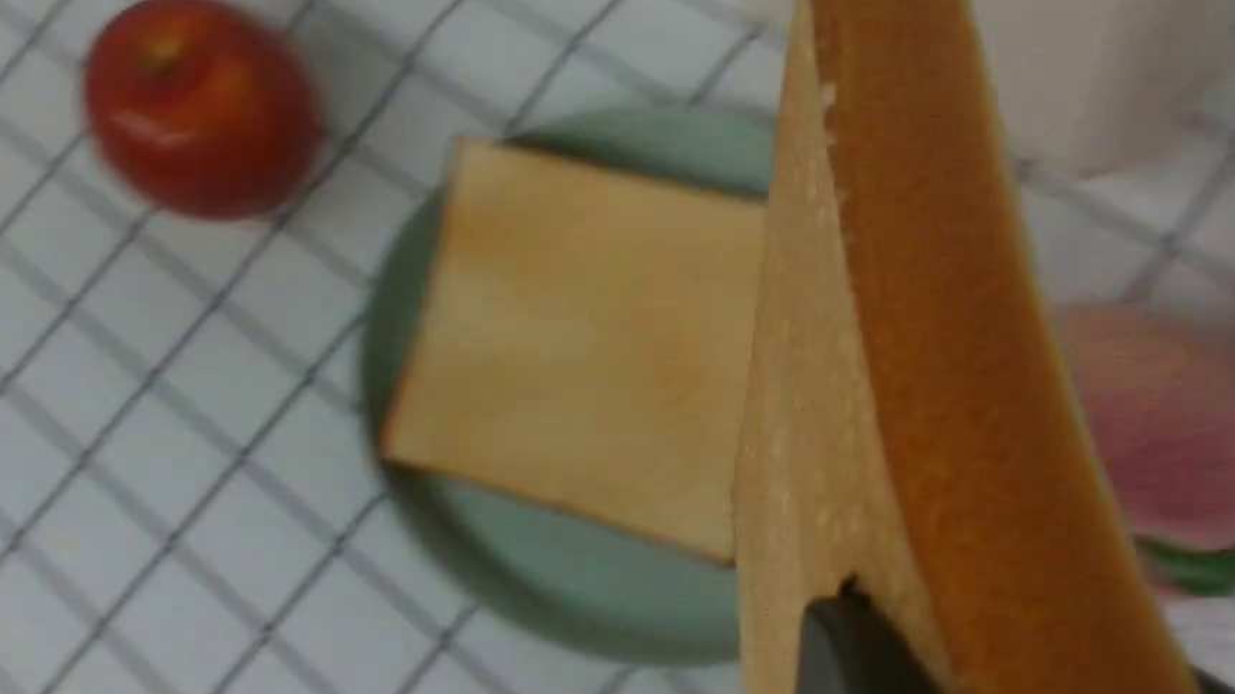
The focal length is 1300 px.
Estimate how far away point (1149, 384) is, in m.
0.309
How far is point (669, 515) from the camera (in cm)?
36.4
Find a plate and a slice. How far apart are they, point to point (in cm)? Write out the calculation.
Plate: pixel (621, 600), depth: about 38.7 cm
Slice: pixel (570, 395), depth: about 38.1 cm
Difference across the image: about 6.3 cm
Depth difference = 38.7 - 38.1 = 0.6 cm
Distance = sqrt(difference across the image^2 + depth difference^2) = sqrt(6.3^2 + 0.6^2) = 6.3 cm
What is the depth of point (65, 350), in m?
0.491
